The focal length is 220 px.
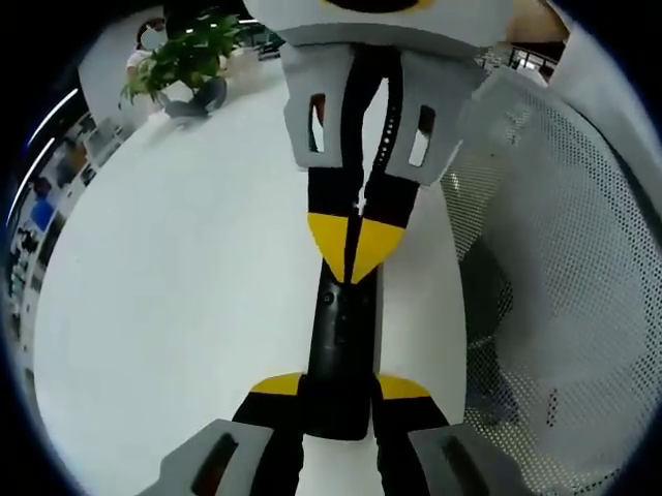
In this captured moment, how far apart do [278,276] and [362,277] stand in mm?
68

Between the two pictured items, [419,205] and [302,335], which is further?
[419,205]

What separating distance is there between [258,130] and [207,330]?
294 millimetres

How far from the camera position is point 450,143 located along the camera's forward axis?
7.8cm

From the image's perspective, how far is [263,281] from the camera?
161mm

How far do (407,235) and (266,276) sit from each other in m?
0.12

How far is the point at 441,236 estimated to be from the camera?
0.18 metres

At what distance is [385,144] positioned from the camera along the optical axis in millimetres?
89

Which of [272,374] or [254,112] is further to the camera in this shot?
[254,112]

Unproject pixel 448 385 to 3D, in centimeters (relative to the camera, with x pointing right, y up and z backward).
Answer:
(7.4, -8.4, -12.2)

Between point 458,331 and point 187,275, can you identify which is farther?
point 187,275

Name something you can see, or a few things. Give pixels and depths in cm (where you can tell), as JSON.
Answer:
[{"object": "white desk", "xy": [177, 310], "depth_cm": 14.8}, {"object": "perforated white fan guard", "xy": [580, 259]}]

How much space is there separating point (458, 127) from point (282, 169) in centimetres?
19.6

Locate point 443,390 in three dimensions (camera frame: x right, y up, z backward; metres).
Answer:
(0.069, -0.086, -0.121)

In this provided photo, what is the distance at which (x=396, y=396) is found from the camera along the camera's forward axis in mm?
77

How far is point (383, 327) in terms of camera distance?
14.4cm

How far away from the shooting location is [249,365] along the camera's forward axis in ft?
0.43

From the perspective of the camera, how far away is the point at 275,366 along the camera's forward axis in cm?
13.2
